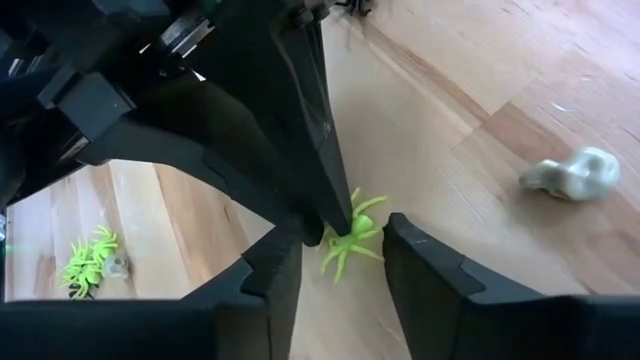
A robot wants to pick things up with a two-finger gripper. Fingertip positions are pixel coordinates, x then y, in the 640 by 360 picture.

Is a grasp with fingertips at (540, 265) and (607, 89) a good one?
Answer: Yes

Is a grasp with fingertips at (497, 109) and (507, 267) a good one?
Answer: No

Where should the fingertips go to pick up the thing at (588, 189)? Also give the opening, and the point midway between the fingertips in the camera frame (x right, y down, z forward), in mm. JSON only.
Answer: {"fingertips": [[555, 120], [584, 248]], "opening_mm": 34, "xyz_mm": [65, 1, 83]}

